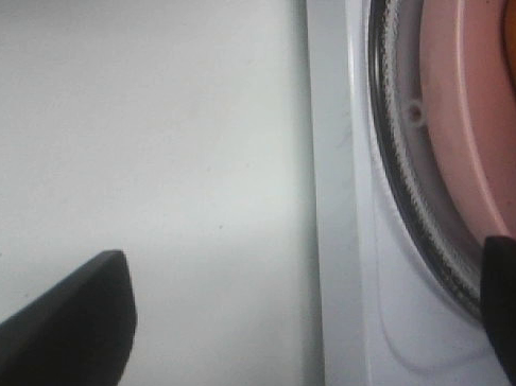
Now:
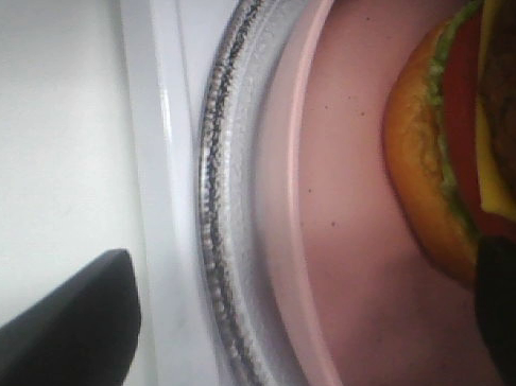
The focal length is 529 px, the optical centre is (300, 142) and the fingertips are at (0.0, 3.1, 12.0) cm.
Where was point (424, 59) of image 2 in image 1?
out of view
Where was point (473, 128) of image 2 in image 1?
out of view
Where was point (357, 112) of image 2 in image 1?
[483, 0]
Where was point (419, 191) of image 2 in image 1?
out of view
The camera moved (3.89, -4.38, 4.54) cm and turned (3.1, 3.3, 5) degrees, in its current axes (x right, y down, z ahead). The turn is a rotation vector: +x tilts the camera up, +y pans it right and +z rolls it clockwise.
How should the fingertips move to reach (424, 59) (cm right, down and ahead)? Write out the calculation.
In image 1: out of view, so can't triangulate
Depth: about 17.8 cm
Right of the camera = (x - centre x) * depth / focal length = (424 - 300) * 17.8 / 529 = 4.2 cm
Down from the camera = (y - centre y) * depth / focal length = (59 - 142) * 17.8 / 529 = -2.8 cm
Offset = (right, down, depth) - fingertips = (4.2, -2.8, 17.8) - (0.0, 3.1, 12.0) = (4.2, -5.9, 5.8) cm
Between the fingers? no
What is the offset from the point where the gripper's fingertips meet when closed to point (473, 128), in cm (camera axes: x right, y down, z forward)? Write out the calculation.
In image 1: out of view, so can't triangulate
Depth: about 15.8 cm
Right of the camera = (x - centre x) * depth / focal length = (473 - 300) * 15.8 / 529 = 5.2 cm
Down from the camera = (y - centre y) * depth / focal length = (128 - 142) * 15.8 / 529 = -0.4 cm
Offset = (right, down, depth) - fingertips = (5.2, -0.4, 15.8) - (0.0, 3.1, 12.0) = (5.2, -3.5, 3.8) cm
Between the fingers? no
